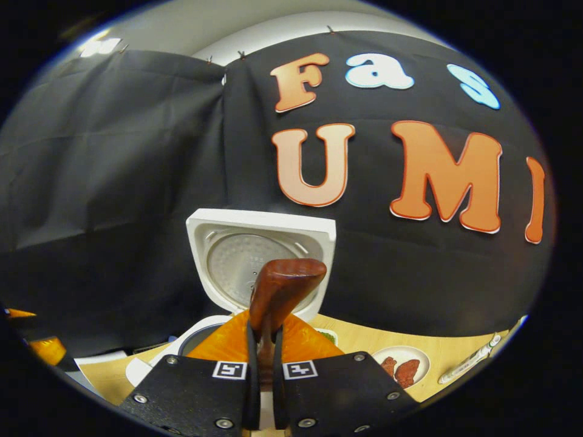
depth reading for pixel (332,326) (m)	0.515
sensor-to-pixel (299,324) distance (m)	0.109
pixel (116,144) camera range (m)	0.502
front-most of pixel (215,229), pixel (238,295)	pixel (215,229)
